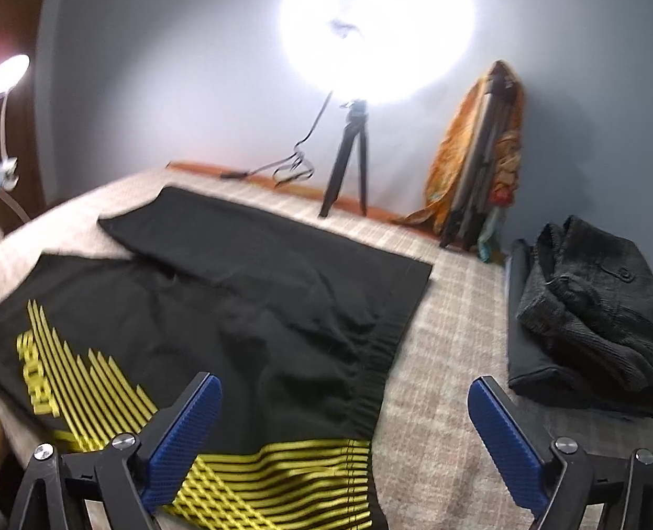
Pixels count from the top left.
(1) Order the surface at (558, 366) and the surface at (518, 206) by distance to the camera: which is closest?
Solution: surface at (558, 366)
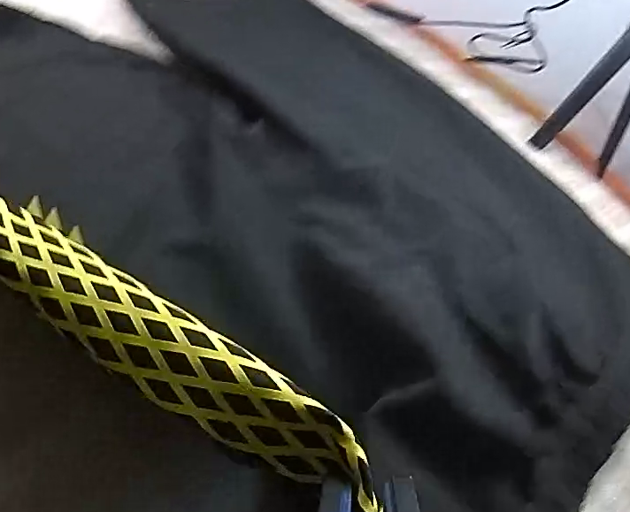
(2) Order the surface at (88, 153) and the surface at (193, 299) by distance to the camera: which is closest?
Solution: surface at (193, 299)
